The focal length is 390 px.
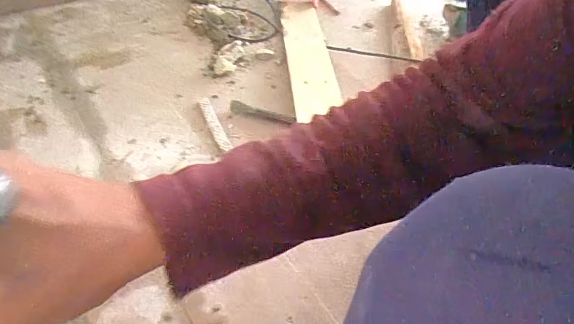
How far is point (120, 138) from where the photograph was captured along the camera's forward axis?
2.088ft

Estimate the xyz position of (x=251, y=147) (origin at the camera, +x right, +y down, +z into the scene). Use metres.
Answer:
(-0.023, -0.010, 0.258)

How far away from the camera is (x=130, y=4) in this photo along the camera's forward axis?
2.865ft

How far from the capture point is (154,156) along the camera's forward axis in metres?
0.621

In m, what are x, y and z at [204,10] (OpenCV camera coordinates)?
(-0.186, -0.339, 0.865)

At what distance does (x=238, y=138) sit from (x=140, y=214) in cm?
47.6

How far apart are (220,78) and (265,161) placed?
0.534 meters

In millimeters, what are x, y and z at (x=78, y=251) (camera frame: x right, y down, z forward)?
(-91, 39, 169)

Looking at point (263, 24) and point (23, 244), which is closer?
point (23, 244)

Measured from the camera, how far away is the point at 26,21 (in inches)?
31.31

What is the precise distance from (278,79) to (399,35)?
34.5cm

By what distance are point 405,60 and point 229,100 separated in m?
0.381

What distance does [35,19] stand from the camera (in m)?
0.806

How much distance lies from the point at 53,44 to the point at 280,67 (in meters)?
0.460

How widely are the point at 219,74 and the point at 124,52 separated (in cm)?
20.6

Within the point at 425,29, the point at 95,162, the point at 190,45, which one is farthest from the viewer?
the point at 425,29

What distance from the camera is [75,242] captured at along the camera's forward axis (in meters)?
0.168

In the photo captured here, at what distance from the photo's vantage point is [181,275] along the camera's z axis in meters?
0.258

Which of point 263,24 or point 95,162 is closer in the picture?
point 95,162

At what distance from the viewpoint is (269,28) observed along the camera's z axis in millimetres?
863

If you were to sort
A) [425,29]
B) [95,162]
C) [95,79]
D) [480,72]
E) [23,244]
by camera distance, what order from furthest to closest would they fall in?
[425,29] > [95,79] > [95,162] > [480,72] > [23,244]

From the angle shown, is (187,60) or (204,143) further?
(187,60)

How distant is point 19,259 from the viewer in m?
0.157
